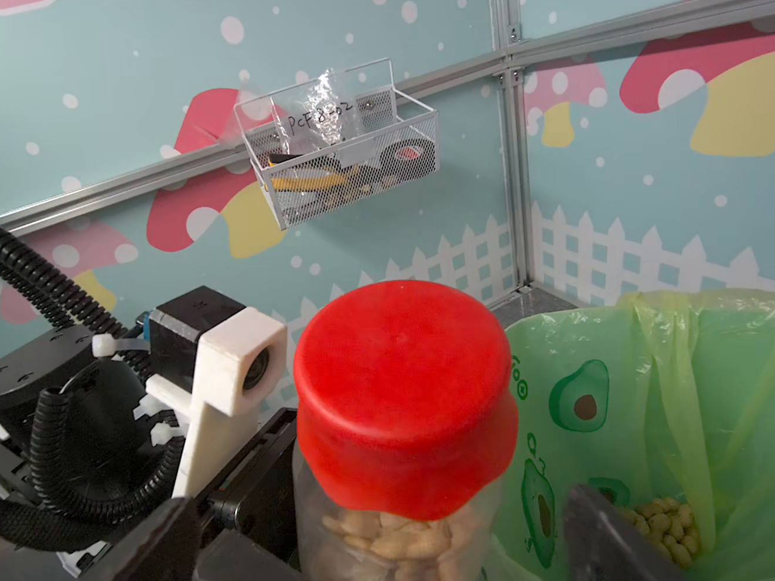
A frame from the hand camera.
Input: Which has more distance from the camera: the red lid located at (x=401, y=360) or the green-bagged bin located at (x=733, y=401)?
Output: green-bagged bin
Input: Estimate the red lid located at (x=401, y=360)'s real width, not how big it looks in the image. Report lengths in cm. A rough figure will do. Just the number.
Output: 6
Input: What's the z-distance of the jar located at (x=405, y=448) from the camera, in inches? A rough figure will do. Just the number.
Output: 4
